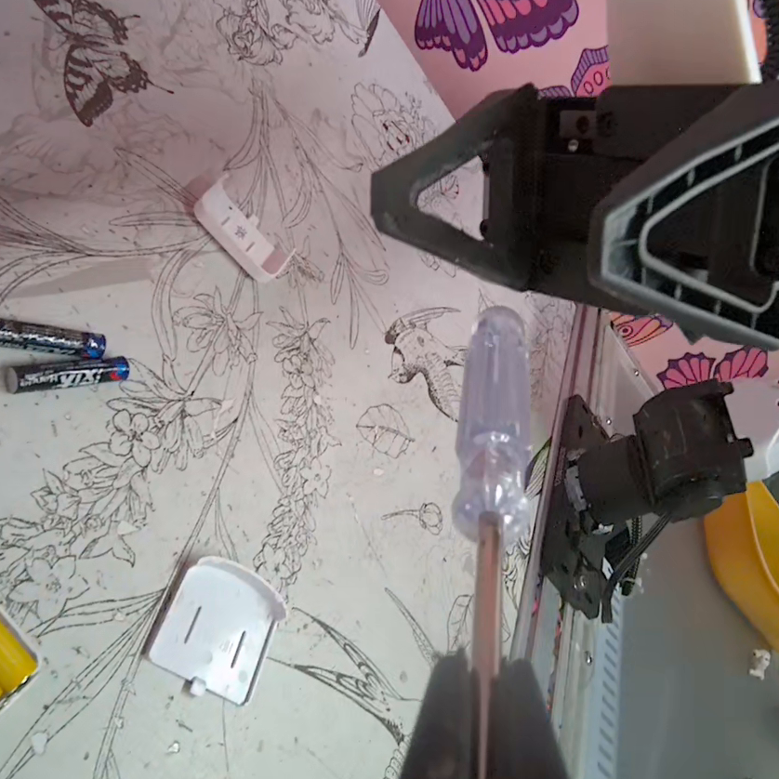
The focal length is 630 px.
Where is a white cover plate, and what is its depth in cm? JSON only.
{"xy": [217, 643], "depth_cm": 25.9}
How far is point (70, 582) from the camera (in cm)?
22.8
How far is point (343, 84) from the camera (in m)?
0.510
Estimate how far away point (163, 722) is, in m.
0.235
